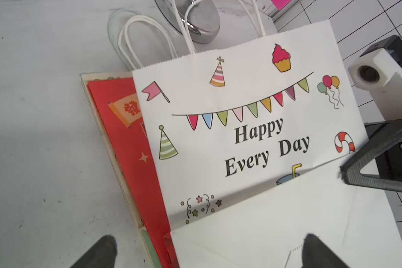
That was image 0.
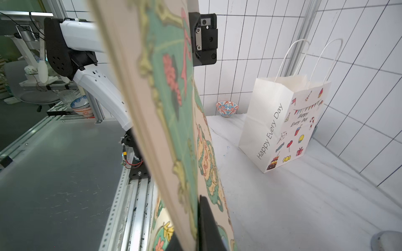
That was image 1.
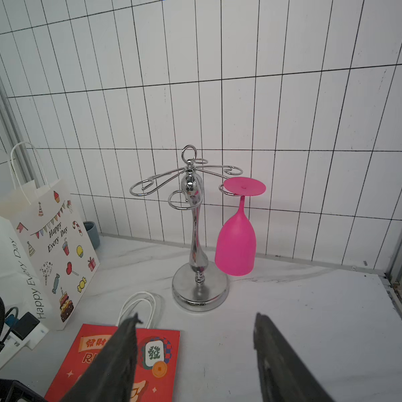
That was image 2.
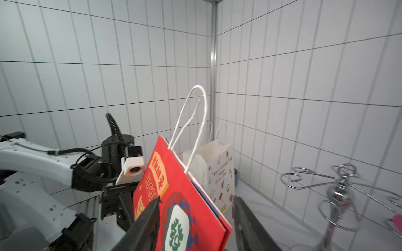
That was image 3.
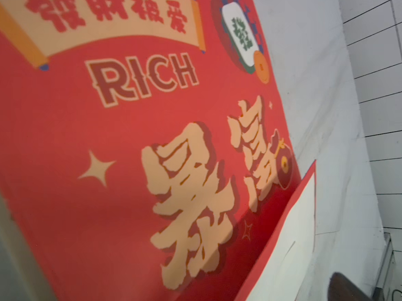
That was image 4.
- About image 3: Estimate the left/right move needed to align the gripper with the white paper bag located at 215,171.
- right: 7.1 cm
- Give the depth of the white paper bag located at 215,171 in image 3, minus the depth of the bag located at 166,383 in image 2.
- 12.4 cm
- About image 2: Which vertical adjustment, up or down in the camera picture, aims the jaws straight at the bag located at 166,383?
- down
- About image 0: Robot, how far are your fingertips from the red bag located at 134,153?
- 15.4 cm
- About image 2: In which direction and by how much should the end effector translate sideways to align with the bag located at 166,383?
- left: 4.9 cm
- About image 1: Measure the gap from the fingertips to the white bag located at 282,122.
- 38.2 cm
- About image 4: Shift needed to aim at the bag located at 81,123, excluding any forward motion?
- left: 4.7 cm, up: 5.8 cm
